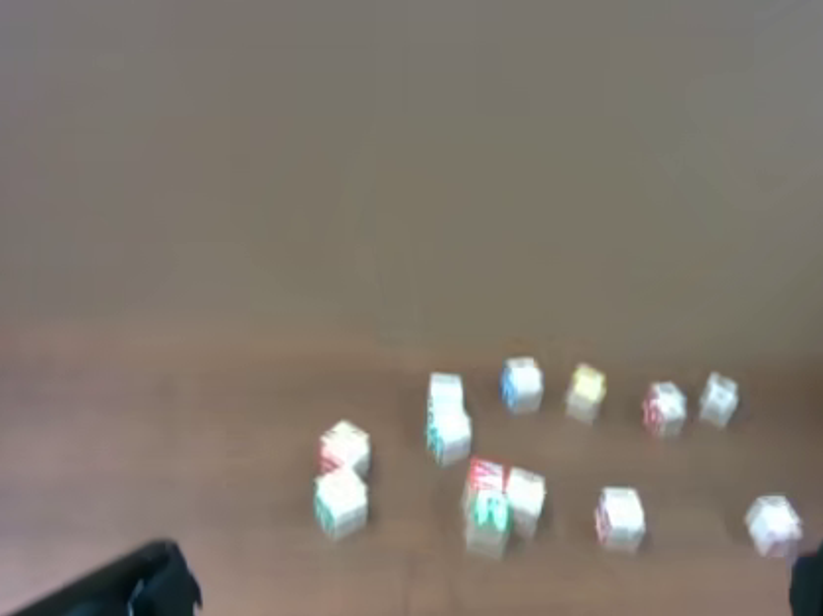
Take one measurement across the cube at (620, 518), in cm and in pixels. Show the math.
Physical size: about 5.1 cm
Endpoints: (620, 489), (620, 550)
Apparent size = 550 - 489 = 61 px
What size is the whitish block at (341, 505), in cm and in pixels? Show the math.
Physical size: about 5.1 cm
Endpoints: (341, 469), (341, 536)
Apparent size = 536 - 469 = 67 px
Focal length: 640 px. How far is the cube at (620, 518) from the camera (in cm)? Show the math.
Depth = focal length * physical size / apparent size = 640 * 5.1 / 61 = 53.5 cm
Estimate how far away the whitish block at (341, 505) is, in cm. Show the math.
Depth = focal length * physical size / apparent size = 640 * 5.1 / 67 = 48.7 cm
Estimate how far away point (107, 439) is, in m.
0.514
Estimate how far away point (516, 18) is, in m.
0.521
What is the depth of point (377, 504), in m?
0.519
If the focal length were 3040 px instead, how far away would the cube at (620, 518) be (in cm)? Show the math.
Depth = focal length * physical size / apparent size = 3040 * 5.1 / 61 = 254.2 cm
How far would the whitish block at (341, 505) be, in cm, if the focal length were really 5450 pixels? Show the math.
Depth = focal length * physical size / apparent size = 5450 * 5.1 / 67 = 414.9 cm
